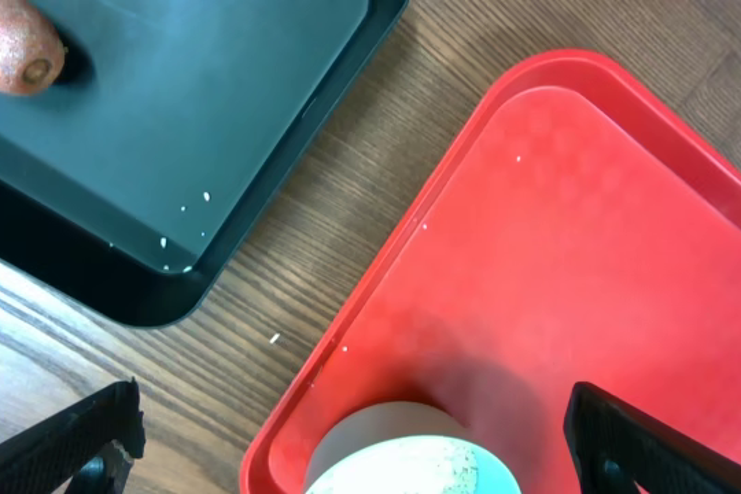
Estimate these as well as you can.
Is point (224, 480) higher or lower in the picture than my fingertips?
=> In the picture, point (224, 480) appears lower than the fingertips.
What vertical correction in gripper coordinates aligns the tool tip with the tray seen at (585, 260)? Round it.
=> Go 4 cm down.
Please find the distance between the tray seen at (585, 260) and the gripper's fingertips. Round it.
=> The gap is 19 cm.
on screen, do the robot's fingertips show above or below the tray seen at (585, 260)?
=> In the shot, the robot's fingertips are below the tray seen at (585, 260).
